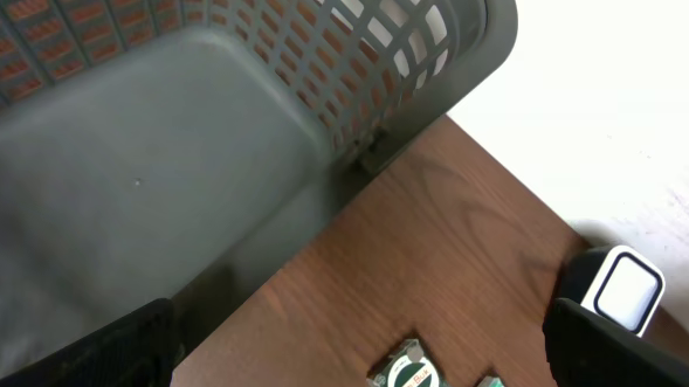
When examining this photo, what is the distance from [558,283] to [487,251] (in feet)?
0.386

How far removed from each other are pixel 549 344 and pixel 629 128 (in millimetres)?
418

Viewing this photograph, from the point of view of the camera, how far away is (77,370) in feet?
0.225

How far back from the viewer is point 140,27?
0.359 metres

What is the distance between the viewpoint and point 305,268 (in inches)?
16.31

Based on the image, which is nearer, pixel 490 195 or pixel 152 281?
pixel 152 281

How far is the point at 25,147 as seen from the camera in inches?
12.85

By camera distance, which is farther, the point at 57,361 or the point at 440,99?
the point at 440,99

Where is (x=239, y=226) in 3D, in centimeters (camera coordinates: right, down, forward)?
(-10.2, 3.2, 37.5)

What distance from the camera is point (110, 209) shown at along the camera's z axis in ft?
1.115

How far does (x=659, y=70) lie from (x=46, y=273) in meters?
0.569

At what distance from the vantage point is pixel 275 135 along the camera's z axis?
411mm

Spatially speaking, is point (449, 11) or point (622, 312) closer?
point (449, 11)

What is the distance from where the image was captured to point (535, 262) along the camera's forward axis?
50.7 cm

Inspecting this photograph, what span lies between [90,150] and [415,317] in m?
0.368

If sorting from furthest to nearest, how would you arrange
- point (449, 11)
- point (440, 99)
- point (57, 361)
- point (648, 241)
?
1. point (648, 241)
2. point (449, 11)
3. point (440, 99)
4. point (57, 361)

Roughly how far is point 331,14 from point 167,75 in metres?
0.185

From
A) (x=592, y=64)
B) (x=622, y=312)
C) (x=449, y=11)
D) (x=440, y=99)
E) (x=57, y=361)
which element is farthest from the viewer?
(x=622, y=312)

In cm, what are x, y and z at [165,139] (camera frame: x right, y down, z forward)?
(-17.2, -5.2, 37.0)

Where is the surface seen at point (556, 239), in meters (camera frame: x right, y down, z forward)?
(0.303, 0.065, 0.531)

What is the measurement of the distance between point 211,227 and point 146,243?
0.182 ft

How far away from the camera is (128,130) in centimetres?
36.0

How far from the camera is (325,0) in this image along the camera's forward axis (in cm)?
31.2
